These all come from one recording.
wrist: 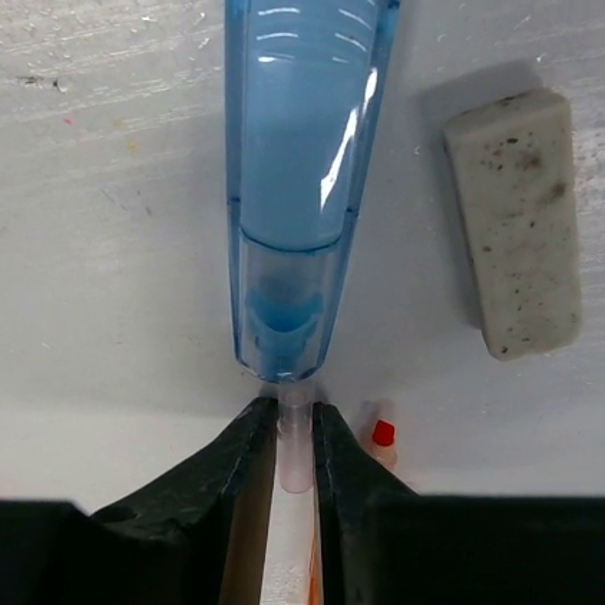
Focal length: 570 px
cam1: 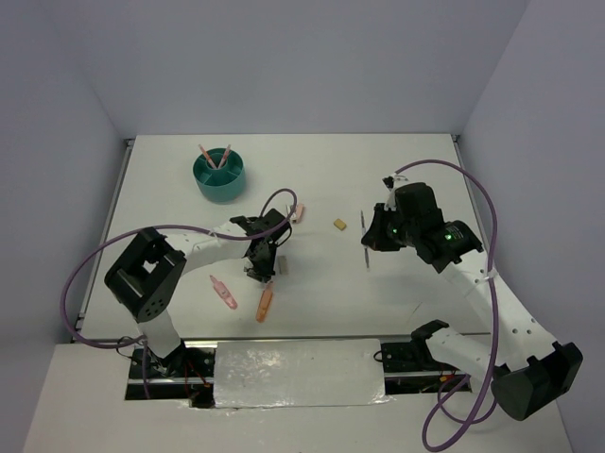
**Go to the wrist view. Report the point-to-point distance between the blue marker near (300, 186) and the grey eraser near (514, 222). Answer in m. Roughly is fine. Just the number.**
0.04

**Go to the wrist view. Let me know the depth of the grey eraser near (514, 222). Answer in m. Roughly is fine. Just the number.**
0.11

